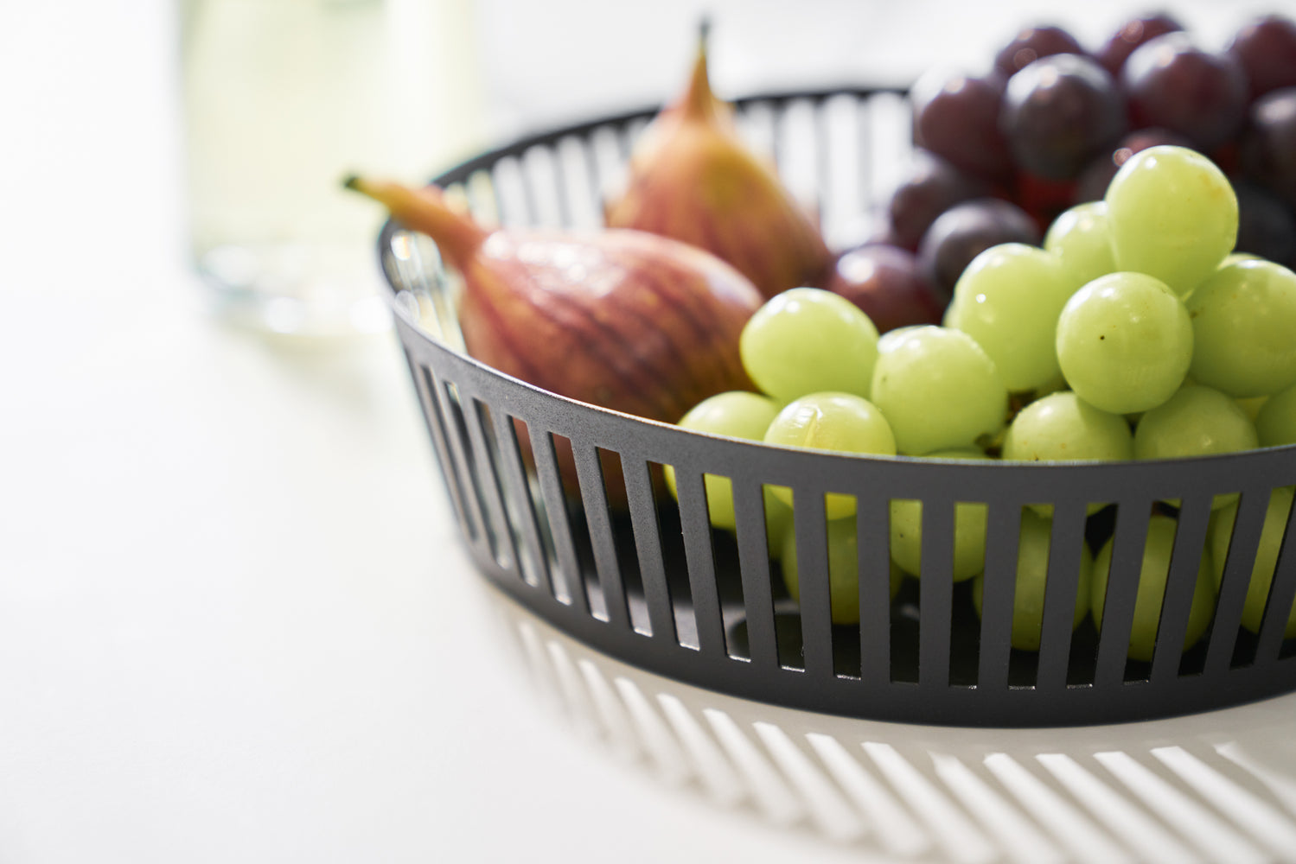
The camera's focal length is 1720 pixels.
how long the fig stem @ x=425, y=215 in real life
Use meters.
0.029

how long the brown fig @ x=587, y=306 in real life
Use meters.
0.085

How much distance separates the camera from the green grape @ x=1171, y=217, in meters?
0.273

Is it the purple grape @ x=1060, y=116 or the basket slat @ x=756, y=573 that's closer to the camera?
basket slat

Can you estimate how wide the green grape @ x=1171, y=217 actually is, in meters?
0.024

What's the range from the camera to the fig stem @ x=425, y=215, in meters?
0.346

